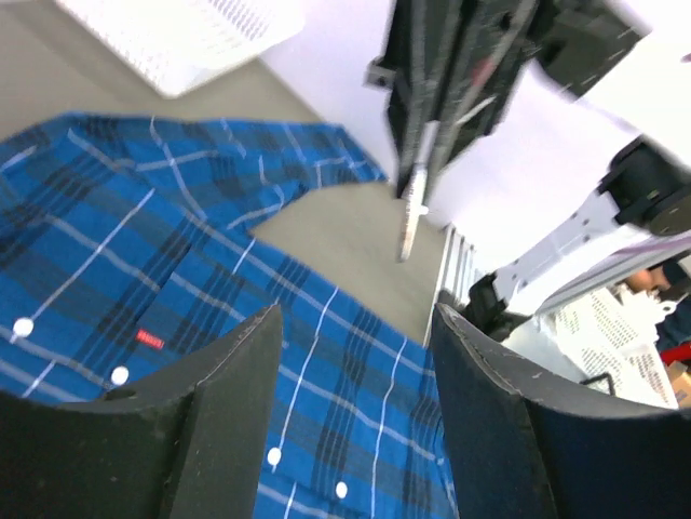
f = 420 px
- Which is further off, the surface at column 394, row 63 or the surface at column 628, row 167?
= surface at column 628, row 167
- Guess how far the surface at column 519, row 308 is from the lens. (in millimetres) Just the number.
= 587
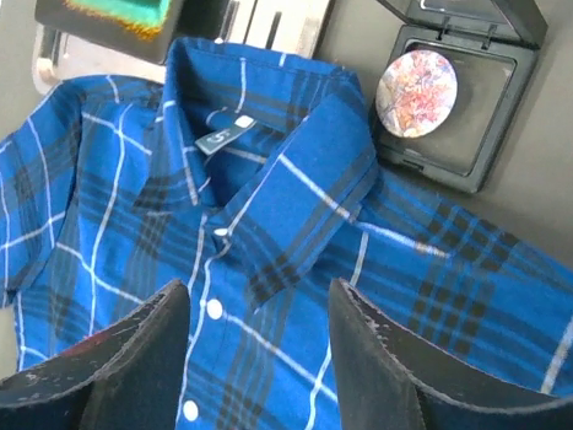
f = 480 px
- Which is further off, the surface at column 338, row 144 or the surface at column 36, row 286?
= surface at column 36, row 286
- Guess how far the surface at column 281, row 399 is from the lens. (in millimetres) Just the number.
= 302
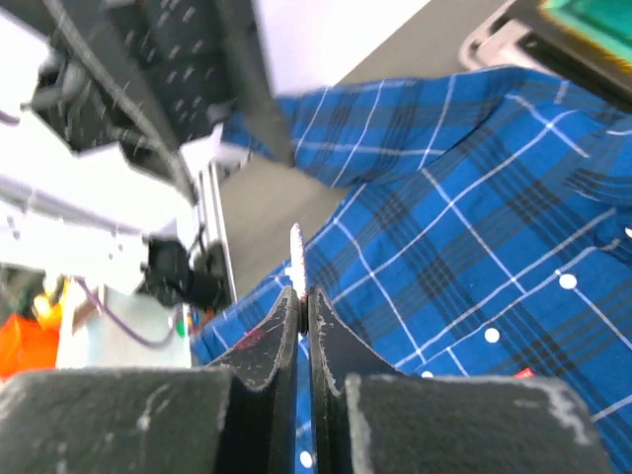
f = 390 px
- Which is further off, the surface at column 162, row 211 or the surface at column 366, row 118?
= surface at column 162, row 211
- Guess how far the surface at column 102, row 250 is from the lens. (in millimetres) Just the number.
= 494
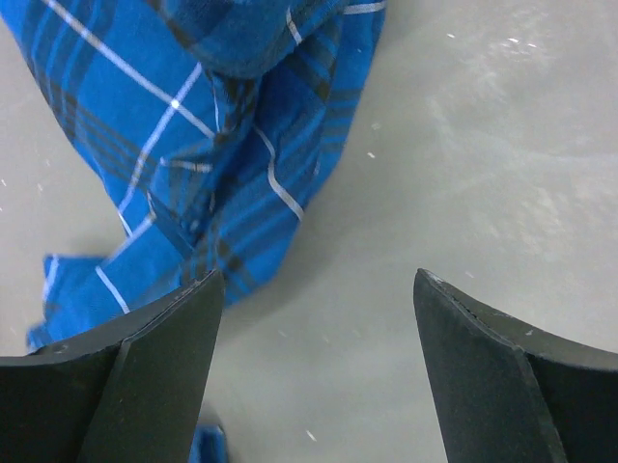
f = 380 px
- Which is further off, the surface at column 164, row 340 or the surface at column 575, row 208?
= surface at column 575, row 208
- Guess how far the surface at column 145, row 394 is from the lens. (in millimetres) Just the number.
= 84
